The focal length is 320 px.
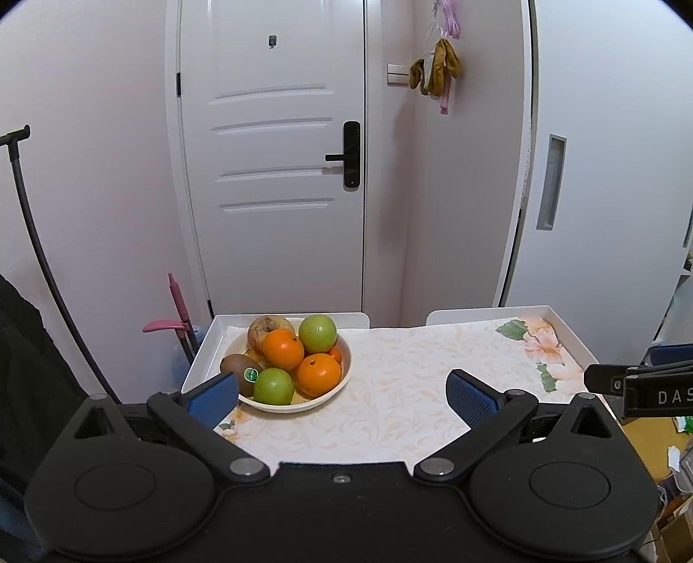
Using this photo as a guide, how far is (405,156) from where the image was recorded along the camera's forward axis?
4.013 feet

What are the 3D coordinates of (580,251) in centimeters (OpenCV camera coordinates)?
(55.5, -11.1, 60.0)

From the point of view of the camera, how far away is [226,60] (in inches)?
38.44

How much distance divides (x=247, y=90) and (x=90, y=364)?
3.696 ft

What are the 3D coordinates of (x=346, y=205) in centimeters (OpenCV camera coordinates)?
(1.6, -39.6, 132.6)

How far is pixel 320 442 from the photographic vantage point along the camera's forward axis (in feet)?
1.232

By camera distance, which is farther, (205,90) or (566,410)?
(205,90)

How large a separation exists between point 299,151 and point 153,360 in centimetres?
100.0

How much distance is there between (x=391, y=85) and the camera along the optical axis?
3.507 ft

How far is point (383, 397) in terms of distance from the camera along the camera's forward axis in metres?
0.441

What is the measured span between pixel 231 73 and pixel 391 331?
1.185m

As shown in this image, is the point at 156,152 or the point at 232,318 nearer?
the point at 232,318

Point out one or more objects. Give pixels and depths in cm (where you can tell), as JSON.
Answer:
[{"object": "brownish fruit", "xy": [264, 327]}, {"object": "white door", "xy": [276, 156], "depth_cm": 120.7}, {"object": "green sticker", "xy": [251, 375], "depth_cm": 40.4}, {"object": "cream bowl", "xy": [333, 389], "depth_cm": 40.8}]

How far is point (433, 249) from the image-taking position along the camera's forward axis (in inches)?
41.65

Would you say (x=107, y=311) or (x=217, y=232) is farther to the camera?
(x=217, y=232)

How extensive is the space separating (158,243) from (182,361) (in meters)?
0.473

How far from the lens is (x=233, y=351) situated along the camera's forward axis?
486 mm

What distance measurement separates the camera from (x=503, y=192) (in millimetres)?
572
